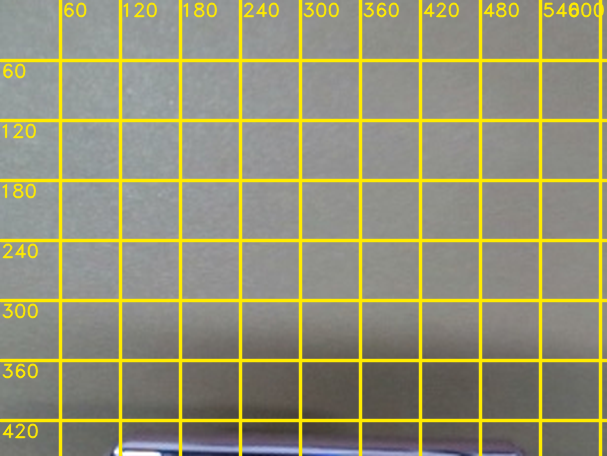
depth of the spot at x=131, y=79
Approx. 175 mm.
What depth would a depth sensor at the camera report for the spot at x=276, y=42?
Approx. 175 mm.
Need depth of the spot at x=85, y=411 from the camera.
Approx. 174 mm.
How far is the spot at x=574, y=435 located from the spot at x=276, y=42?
Approx. 114 mm.
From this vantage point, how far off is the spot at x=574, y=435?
Approx. 174 mm.
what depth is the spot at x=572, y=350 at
Approx. 174 mm.
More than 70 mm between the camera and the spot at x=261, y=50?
Yes.
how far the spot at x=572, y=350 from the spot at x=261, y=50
Approx. 100 mm.
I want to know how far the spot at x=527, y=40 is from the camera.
Approx. 176 mm.
